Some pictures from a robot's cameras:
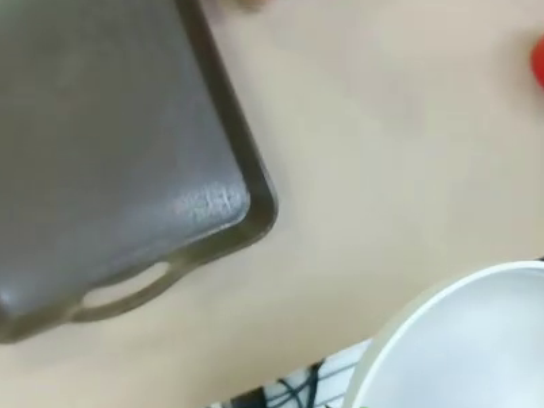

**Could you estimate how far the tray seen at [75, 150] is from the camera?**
37.4 cm

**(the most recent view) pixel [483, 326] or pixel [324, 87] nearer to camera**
pixel [483, 326]

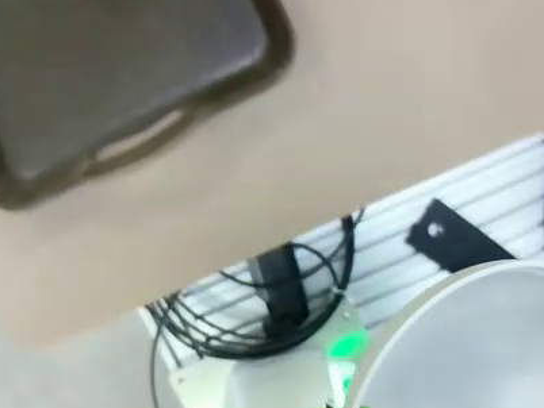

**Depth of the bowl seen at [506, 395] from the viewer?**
17.3 cm

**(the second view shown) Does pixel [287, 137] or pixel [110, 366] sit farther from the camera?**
pixel [110, 366]

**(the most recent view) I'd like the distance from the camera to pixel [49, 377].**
115.1 cm

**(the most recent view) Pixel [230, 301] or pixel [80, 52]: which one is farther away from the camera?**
pixel [230, 301]

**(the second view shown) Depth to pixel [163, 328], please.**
50.4 cm

